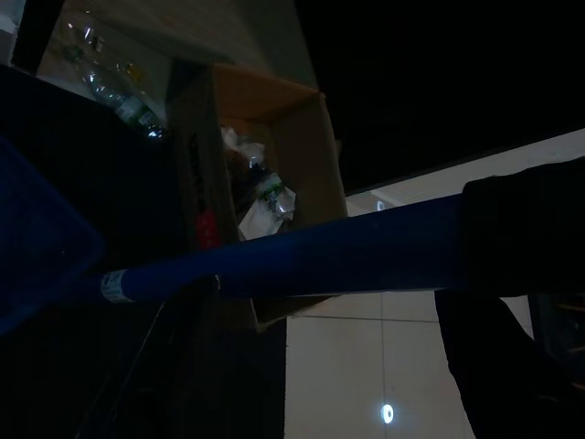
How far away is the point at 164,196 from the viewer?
0.602 metres

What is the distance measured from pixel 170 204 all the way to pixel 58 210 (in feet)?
0.537

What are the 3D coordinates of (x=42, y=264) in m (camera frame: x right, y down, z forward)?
(-0.312, 0.066, 0.462)

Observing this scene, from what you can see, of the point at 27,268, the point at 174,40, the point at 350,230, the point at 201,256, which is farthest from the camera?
the point at 174,40

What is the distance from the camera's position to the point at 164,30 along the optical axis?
65.8 centimetres

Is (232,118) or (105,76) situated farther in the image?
(232,118)

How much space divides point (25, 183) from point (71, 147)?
0.078 meters

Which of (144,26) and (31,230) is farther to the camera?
(144,26)

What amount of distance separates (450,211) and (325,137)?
65.5cm

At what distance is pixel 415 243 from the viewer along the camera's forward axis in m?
0.081

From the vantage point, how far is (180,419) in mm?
62

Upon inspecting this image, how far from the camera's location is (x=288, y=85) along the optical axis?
0.652m

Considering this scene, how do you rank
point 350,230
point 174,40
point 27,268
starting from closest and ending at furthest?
point 350,230 → point 27,268 → point 174,40

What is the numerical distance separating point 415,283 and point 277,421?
735 mm

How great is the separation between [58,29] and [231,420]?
2.180 feet

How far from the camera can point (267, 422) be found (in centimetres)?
68.9

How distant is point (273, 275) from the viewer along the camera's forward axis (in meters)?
0.114

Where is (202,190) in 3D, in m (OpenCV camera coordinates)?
(-0.135, -0.033, 0.561)

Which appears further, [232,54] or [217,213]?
[232,54]

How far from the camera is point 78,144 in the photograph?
522mm

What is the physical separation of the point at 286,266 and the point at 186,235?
0.531 m

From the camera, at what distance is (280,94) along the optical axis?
680 mm

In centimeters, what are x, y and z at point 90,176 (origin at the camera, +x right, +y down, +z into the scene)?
(-28.7, -5.1, 52.5)
